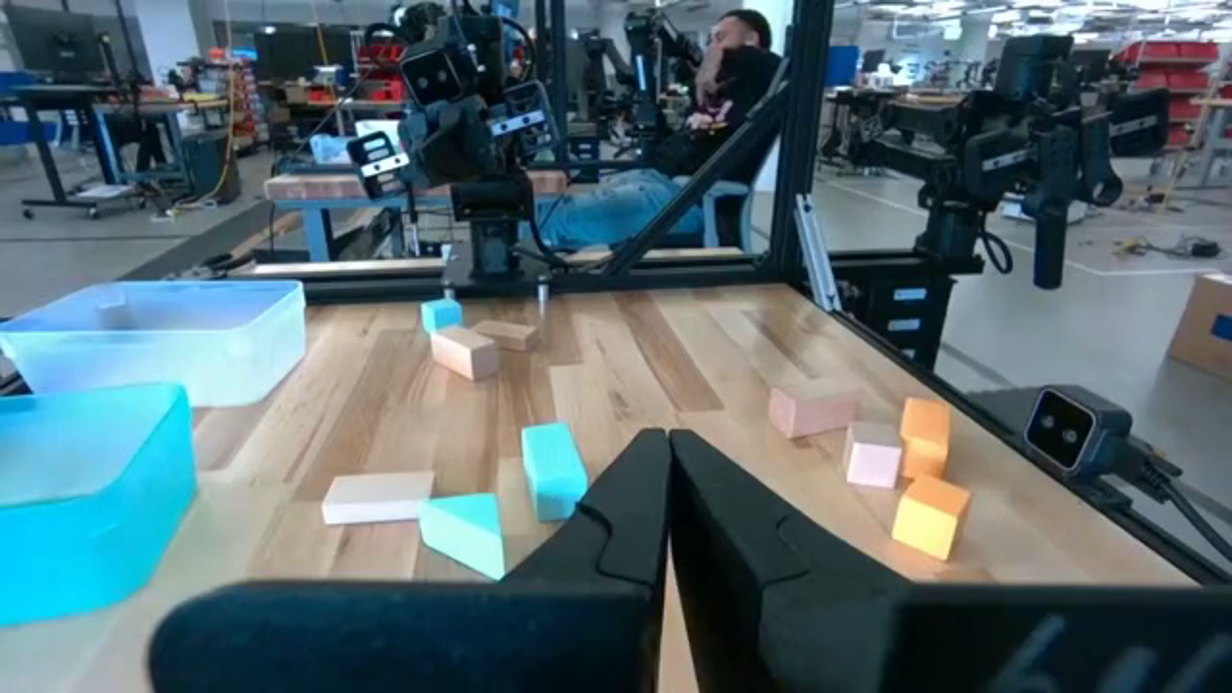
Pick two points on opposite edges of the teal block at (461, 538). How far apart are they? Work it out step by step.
Real size ≈ 3.5 cm
Edges: (457, 498), (464, 565)
Size in pixels = sqrt((464 - 457)^2 + (565 - 498)^2) = 67 px
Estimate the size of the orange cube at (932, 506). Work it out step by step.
Real size ≈ 3.9 cm
Edges: (918, 547), (942, 482)
Size in pixels = sqrt((942 - 918)^2 + (547 - 482)^2) = 69 px
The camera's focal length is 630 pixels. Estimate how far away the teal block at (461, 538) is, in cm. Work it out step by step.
Distance = focal length * real size / size in pixels = 630 * 3.5 / 67 = 32.9 cm
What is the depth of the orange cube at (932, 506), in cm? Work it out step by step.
Distance = focal length * real size / size in pixels = 630 * 3.9 / 69 = 35.6 cm
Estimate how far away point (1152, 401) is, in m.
2.405
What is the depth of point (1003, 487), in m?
0.400
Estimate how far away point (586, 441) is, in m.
0.448
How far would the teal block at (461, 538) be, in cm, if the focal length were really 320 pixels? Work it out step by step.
Distance = focal length * real size / size in pixels = 320 * 3.5 / 67 = 16.7 cm
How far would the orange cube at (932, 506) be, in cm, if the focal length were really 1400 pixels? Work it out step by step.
Distance = focal length * real size / size in pixels = 1400 * 3.9 / 69 = 79.1 cm
